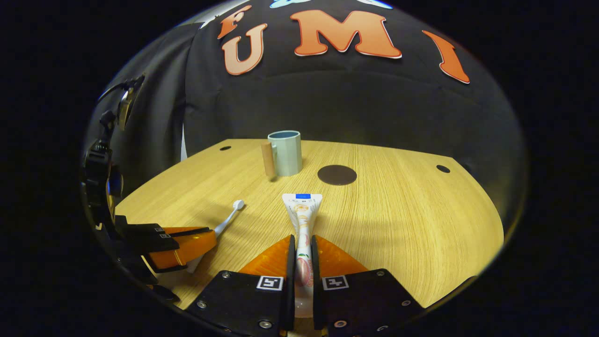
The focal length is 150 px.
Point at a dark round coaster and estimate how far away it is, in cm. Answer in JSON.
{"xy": [335, 174], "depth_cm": 33.1}
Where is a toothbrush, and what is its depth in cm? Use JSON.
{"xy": [237, 205], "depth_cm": 24.0}
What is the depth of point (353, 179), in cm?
31.1
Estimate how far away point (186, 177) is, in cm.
36.8
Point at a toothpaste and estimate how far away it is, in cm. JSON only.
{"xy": [302, 204], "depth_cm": 17.1}
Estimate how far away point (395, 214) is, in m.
0.206
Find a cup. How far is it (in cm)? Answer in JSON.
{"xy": [281, 149], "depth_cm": 30.5}
